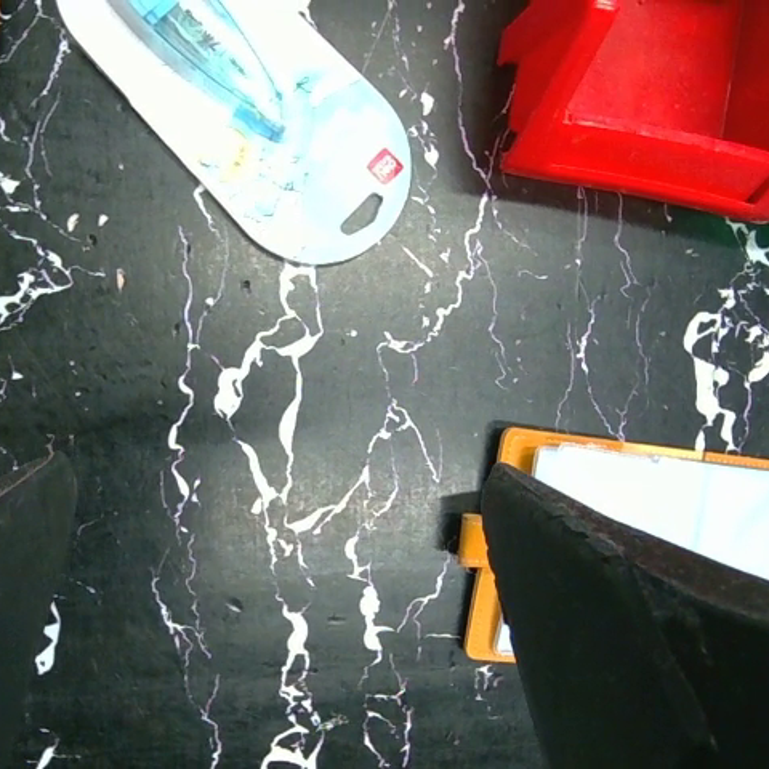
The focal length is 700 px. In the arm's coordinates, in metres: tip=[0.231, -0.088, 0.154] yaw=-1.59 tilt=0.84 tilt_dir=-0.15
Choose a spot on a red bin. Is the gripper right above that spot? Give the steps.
Red bin: at (694, 103)
Spot straight below the gripper: (229, 417)
Error right in the image ≈ 0.204 m
Error up in the image ≈ 0.137 m
Image right, in the arm's axes = (cos(yaw), sin(yaw)) = (cos(-1.59), sin(-1.59)) = (-0.019, -1.000)
Image up, in the arm's axes = (-sin(yaw), cos(yaw)) = (1.000, -0.019)
Move = error right * image right + error up * image up = 0.204 * (-0.019, -1.000) + 0.137 * (1.000, -0.019) = (0.133, -0.207) m
Goal = tip + move = (0.231, -0.088) + (0.133, -0.207) = (0.364, -0.295) m
Distance to move = sqrt(0.133^2 + (-0.207)^2) = 0.246 m
Lined up (within 0.02 m)? 0.246 >= 0.02, so no
